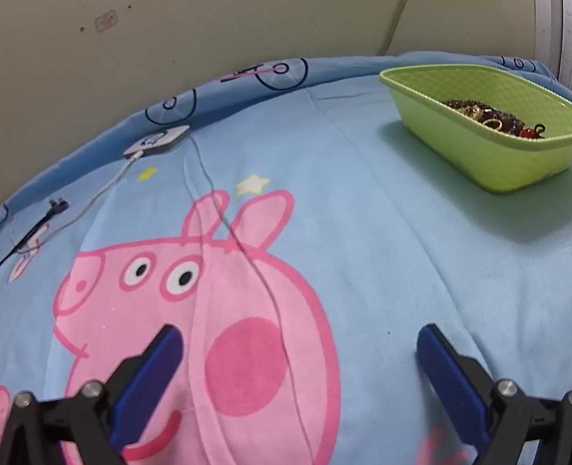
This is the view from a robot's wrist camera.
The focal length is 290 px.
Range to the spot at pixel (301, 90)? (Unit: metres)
0.338
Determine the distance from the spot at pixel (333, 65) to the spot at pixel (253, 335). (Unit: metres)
0.338
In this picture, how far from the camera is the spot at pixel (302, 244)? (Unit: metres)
0.165
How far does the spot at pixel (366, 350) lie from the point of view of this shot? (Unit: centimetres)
11.3
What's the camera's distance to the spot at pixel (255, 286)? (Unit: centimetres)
15.1
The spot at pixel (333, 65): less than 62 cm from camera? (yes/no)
Yes.
